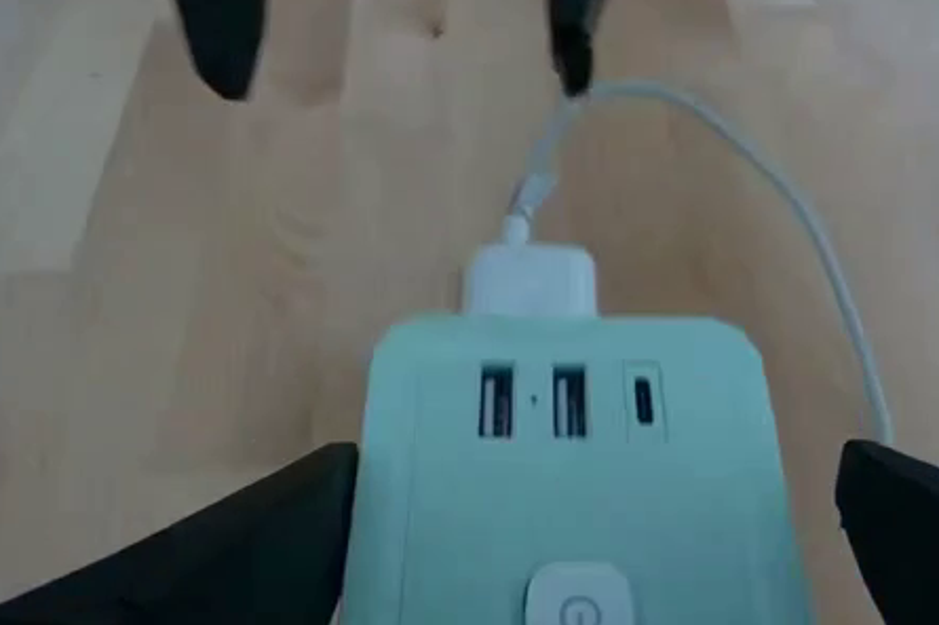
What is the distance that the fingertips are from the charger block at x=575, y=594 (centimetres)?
2.4cm.
